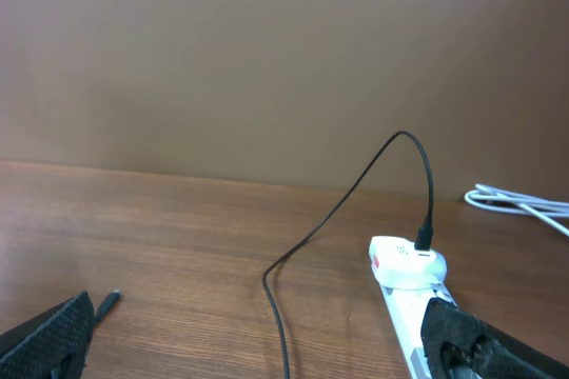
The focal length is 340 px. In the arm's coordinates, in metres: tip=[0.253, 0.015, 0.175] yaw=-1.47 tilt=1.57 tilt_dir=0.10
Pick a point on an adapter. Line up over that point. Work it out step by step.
Adapter: at (408, 262)
Spot straight below the gripper: below the picture
Gap right in the picture ≈ 0.157 m
Gap up in the picture ≈ 0.208 m
Picture right, in the arm's axes = (cos(yaw), sin(yaw)) = (cos(-1.47), sin(-1.47)) = (0.101, -0.995)
Picture up, in the arm's axes = (-sin(yaw), cos(yaw)) = (0.995, 0.101)
Move = gap right * picture right + gap up * picture up = 0.157 * (0.101, -0.995) + 0.208 * (0.995, 0.101) = (0.223, -0.135) m
Goal = tip + move = (0.253, 0.015) + (0.223, -0.135) = (0.476, -0.120) m
Distance to move = sqrt(0.223^2 + (-0.135)^2) = 0.261 m
Already lined up (within 0.02 m)? 0.261 >= 0.02, so no
